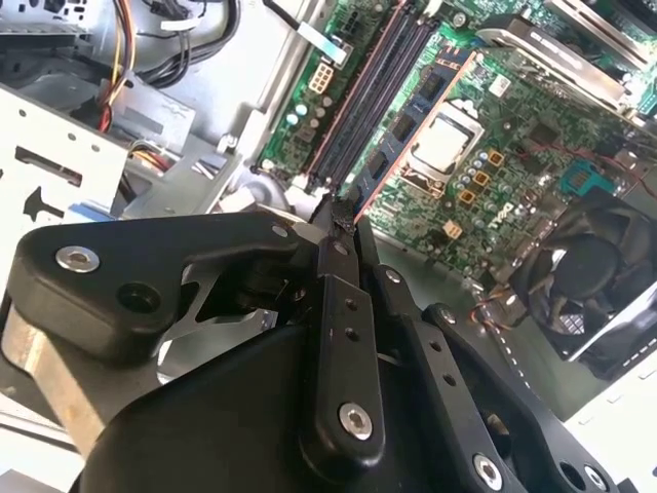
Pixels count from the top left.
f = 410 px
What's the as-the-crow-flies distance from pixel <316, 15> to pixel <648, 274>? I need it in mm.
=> They're about 265 millimetres apart.
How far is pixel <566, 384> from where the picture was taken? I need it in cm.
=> 25.8 centimetres from the camera.
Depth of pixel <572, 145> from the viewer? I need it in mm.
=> It's about 319 millimetres away.
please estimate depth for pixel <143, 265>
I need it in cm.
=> Roughly 7.6 centimetres from the viewpoint.
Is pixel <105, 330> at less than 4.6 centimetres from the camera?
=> no
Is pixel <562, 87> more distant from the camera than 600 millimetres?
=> no
